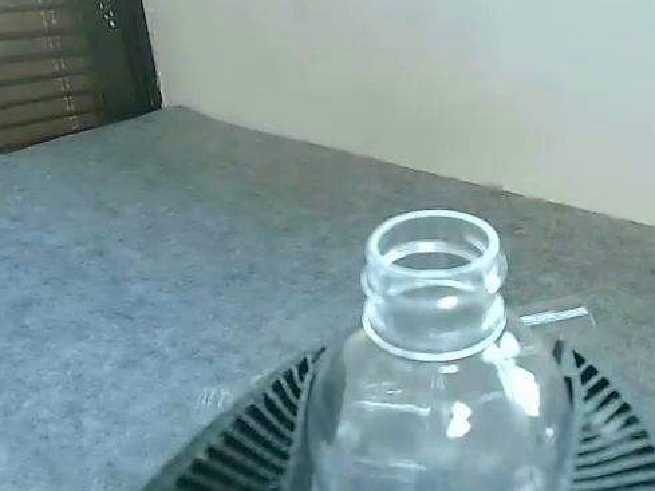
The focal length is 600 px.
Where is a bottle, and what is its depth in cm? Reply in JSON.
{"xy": [441, 404], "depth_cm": 10.0}
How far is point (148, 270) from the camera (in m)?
0.424
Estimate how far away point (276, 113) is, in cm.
66.1
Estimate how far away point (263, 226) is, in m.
0.481
